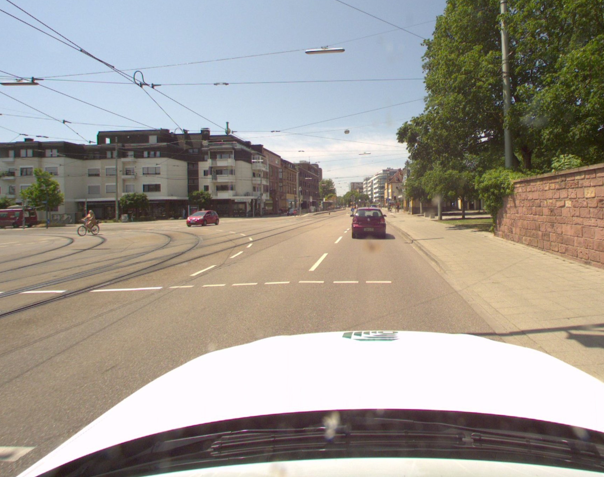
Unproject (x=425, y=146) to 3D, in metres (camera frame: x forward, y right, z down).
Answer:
(16.68, 6.50, -4.75)

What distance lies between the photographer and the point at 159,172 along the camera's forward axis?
6001cm

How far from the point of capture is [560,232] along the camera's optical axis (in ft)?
24.4

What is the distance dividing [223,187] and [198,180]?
5695mm

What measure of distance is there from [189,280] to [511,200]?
9.76 meters

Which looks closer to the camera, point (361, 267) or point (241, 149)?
point (361, 267)

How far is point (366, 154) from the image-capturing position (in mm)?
46422

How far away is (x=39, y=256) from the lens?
15577mm

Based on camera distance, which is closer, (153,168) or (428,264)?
(428,264)

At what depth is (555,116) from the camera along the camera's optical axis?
989 centimetres

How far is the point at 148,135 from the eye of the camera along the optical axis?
6315cm

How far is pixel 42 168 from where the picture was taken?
59.9m

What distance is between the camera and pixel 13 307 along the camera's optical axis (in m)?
7.11

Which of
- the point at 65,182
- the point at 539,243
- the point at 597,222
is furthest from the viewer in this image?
the point at 65,182

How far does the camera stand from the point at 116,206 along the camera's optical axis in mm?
54316

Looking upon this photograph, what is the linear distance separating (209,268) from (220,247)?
5.63 meters

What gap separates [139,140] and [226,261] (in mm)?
60265

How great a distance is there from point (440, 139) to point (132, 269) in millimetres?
12611

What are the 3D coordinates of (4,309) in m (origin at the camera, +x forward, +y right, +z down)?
(7.02, -4.90, 1.13)

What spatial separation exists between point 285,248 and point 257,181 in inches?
2215

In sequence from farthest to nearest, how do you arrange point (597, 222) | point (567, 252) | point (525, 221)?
point (525, 221)
point (567, 252)
point (597, 222)

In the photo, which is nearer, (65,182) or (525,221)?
(525,221)

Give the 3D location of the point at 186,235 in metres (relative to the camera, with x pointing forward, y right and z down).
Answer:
(24.58, -7.34, -0.34)
